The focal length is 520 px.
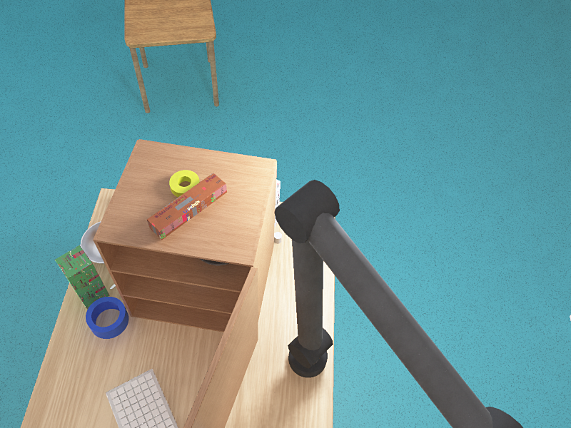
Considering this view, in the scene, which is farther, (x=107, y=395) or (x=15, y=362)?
(x=15, y=362)

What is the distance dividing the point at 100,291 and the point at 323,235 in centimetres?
85.0

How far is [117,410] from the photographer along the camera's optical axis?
133.3 centimetres

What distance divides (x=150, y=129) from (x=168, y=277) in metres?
1.723

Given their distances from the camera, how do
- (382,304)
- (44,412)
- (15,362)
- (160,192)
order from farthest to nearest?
1. (15,362)
2. (44,412)
3. (160,192)
4. (382,304)

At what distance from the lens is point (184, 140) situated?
277.7 cm

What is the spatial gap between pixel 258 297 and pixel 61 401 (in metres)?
0.573

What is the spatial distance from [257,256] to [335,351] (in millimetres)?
1097

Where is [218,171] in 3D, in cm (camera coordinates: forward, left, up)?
(128.5, 16.4, 10.4)

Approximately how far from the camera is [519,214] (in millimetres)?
2585

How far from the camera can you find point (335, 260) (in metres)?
0.896

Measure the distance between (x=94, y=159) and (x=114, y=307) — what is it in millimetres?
1392

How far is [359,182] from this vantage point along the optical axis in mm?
2662

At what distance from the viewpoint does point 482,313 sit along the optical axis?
7.449ft

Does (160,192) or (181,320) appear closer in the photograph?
(160,192)

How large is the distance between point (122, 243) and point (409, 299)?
4.870ft

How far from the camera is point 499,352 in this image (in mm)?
2171

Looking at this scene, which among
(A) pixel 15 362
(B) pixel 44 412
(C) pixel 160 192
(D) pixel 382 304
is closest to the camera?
(D) pixel 382 304

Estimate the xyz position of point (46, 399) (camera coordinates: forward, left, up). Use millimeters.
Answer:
(1359, 621, -480)

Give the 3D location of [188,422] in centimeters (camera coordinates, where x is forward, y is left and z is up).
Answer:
(94.8, 17.6, -37.8)

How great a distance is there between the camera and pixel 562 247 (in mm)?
2484

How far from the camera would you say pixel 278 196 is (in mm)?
1582

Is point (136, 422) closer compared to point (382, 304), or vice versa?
point (382, 304)
